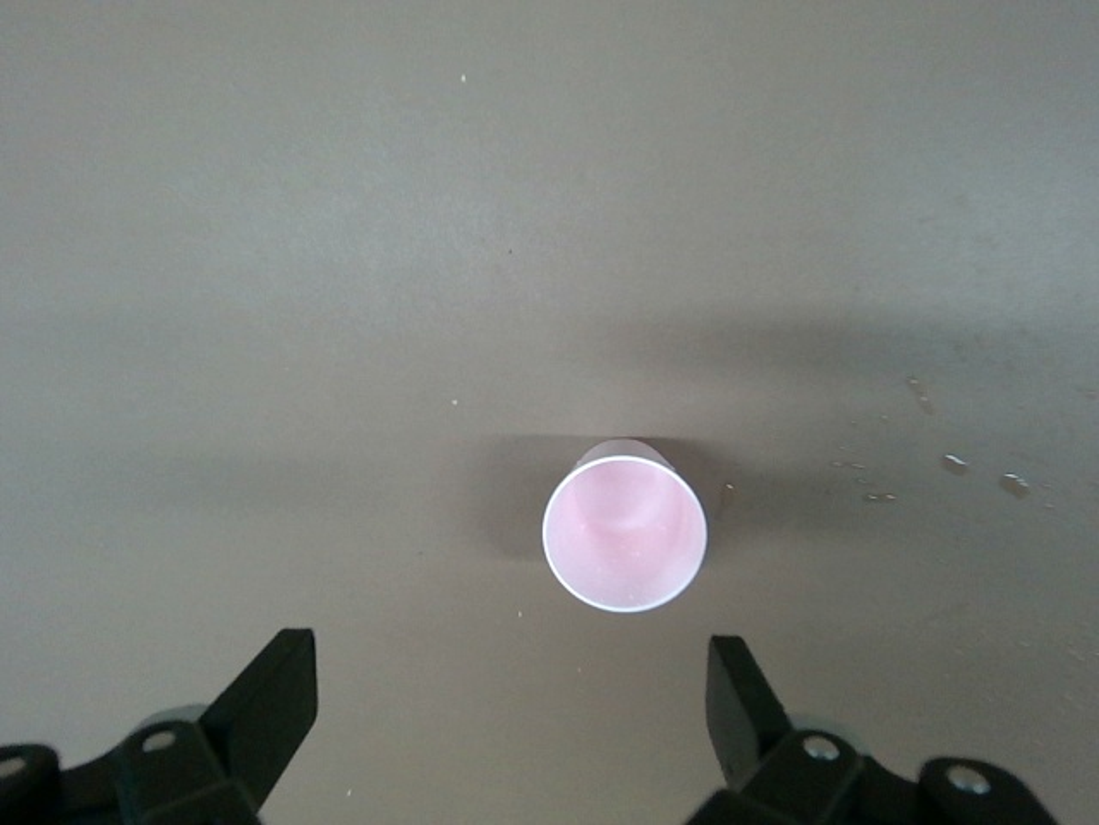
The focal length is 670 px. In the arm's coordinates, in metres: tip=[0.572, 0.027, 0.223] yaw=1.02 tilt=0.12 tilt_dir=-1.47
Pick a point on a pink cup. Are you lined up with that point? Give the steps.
Pink cup: at (624, 525)
Where the gripper would land: (573, 463)
Offset right in the image ~ 0.029 m
Offset up in the image ~ -0.035 m
Image right, in the arm's axes = (cos(yaw), sin(yaw)) = (cos(1.02), sin(1.02)) = (0.523, 0.852)
Image up, in the arm's axes = (-sin(yaw), cos(yaw)) = (-0.852, 0.523)
Move = offset right * image right + offset up * image up = 0.029 * (0.523, 0.852) + (-0.035) * (-0.852, 0.523) = (0.045, 0.006) m
Target = tip + move = (0.572, 0.027) + (0.045, 0.006) = (0.617, 0.033) m
Length of the move = sqrt(0.045**2 + 0.006**2) = 0.045 m
Lined up (within 0.02 m)? 0.045 >= 0.02, so no
